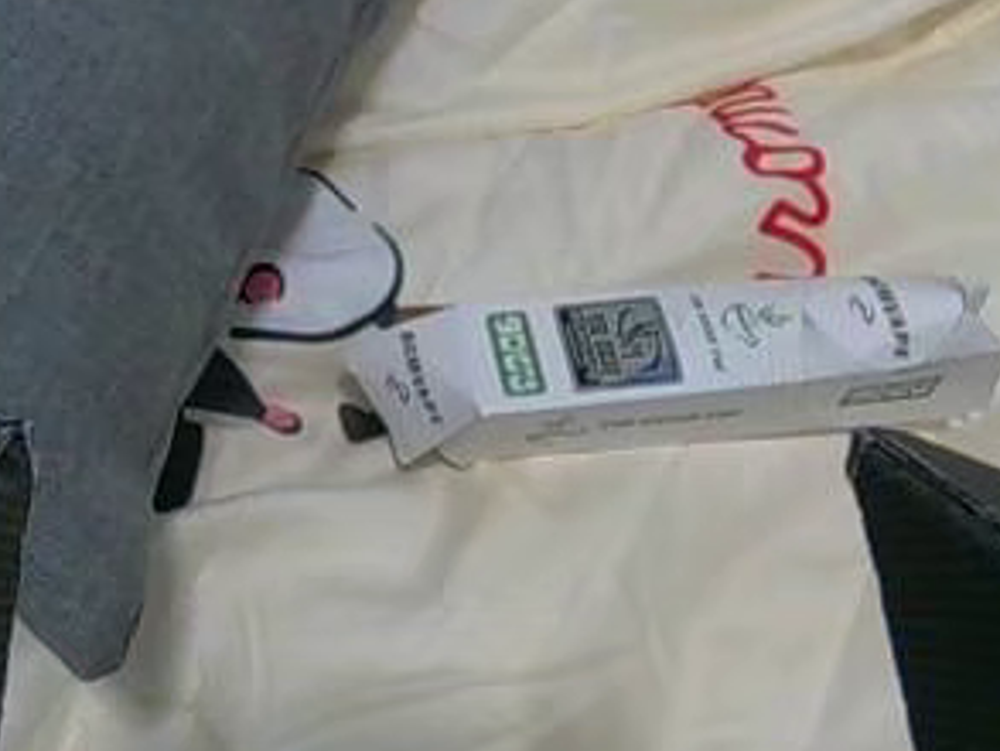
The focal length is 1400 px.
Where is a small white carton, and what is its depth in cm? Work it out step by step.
Position in the image: (738, 356)
Edges: (365, 392), (997, 338)
Span in pixels = sqrt((997 - 365)^2 + (392 - 338)^2) = 634 px
Actual span: about 14.7 cm
Distance from the camera = focal length * actual span / span in pixels = 1400 * 14.7 / 634 = 32.5 cm
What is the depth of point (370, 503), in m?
0.322
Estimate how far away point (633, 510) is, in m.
0.322
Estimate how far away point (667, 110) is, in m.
0.407
